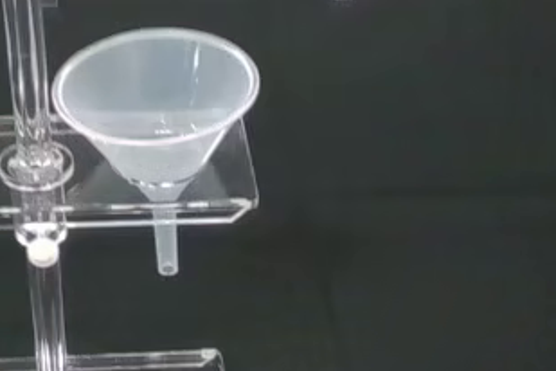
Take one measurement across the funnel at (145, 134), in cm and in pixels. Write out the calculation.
Actual size ~ 7.3 cm
Endpoints: (53, 93), (205, 162)
Size in the image = sqrt((205 - 53)**2 + (162 - 93)**2) = 167 px
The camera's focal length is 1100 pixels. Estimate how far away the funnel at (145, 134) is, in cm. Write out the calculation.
Distance from the camera = focal length * actual size / size in the image = 1100 * 7.3 / 167 = 48.1 cm
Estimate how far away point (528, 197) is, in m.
0.786
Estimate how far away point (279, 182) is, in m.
0.795
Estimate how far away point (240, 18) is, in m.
0.978
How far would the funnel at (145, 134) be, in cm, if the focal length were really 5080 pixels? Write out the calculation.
Distance from the camera = focal length * actual size / size in the image = 5080 * 7.3 / 167 = 222.1 cm
